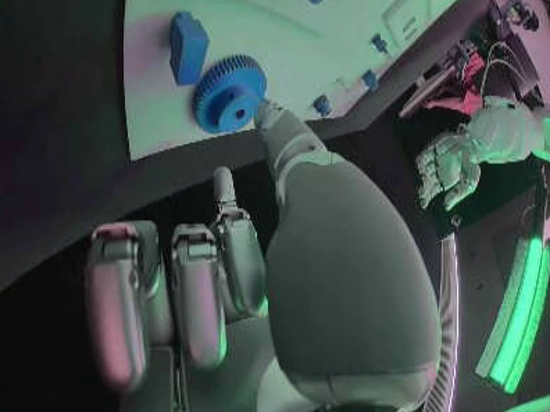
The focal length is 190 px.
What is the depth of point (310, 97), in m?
0.229
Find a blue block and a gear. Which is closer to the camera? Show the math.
Blue block: at (188, 43), depth ~ 6.2 cm
Gear: at (231, 95), depth ~ 11.9 cm
Compare the depths: 6.2 < 11.9
Closer: blue block
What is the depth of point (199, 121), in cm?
12.7
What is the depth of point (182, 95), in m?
0.111
